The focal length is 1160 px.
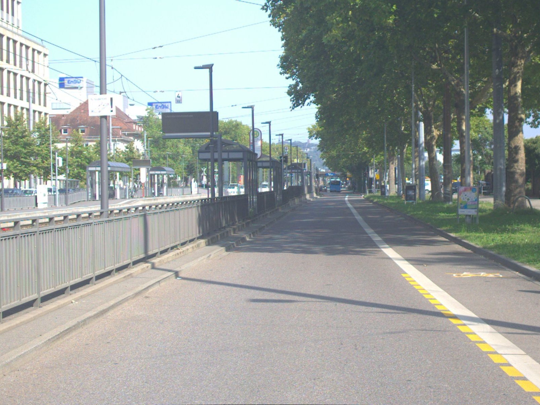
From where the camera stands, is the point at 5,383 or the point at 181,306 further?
the point at 181,306

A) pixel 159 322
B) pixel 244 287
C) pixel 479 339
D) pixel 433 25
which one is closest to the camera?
pixel 479 339

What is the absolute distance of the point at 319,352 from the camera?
430 inches

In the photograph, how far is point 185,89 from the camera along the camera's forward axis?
1892 inches

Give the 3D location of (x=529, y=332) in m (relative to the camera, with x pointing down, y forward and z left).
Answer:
(1.41, 12.66, -2.83)

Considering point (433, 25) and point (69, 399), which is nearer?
point (69, 399)

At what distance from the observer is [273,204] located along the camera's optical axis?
51967 millimetres

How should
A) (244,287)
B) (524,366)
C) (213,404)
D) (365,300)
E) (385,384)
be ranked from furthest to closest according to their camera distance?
1. (244,287)
2. (365,300)
3. (524,366)
4. (385,384)
5. (213,404)

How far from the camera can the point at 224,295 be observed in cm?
1648

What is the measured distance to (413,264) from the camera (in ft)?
76.2

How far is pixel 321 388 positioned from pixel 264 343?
8.11ft

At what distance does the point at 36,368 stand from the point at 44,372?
0.10 metres

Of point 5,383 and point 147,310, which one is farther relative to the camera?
point 147,310

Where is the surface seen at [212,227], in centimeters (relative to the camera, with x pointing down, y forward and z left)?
(61, 2794, 140)

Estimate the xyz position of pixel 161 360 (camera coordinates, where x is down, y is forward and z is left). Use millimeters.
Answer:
(1406, 10373, 969)

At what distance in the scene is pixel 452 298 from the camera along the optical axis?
16.3 m

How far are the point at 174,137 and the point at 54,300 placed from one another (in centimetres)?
2190

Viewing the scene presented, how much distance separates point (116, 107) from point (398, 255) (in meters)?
10.5

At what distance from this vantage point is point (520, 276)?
20.2m

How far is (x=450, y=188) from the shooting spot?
6991 cm

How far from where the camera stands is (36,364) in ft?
31.4

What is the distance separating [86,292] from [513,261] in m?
10.3

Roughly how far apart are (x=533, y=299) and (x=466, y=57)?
3759 centimetres
